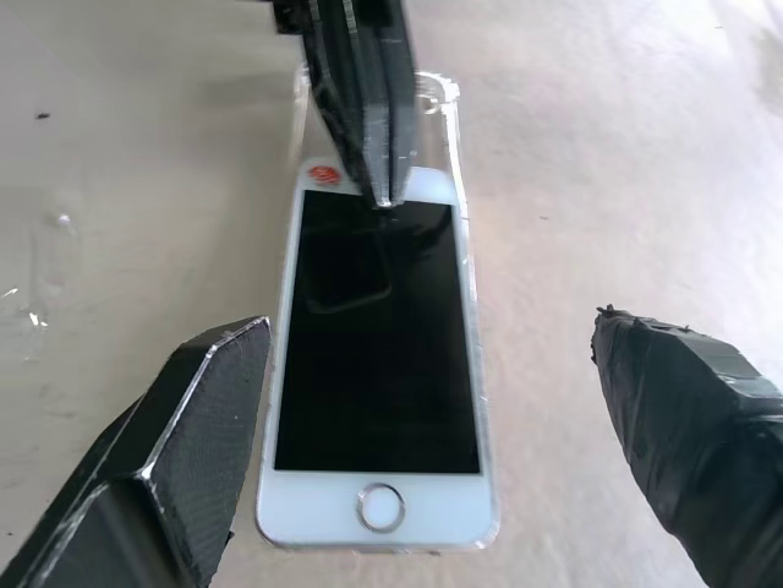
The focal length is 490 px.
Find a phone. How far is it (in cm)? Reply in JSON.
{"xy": [376, 464], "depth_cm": 11.2}
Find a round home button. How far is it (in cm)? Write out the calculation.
Location: (379, 505)
Edges: (357, 508), (404, 508)
Size in pixels = 404 - 357 = 47 px
Real size ≈ 1.0 cm
Depth = focal length · real size / size in pixels = 490 · 1.0 / 47 = 10.4 cm
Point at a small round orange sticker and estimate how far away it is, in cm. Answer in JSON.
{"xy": [324, 174], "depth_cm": 15.0}
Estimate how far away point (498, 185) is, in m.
0.18
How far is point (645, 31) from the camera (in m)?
0.25
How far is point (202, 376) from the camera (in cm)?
7.0
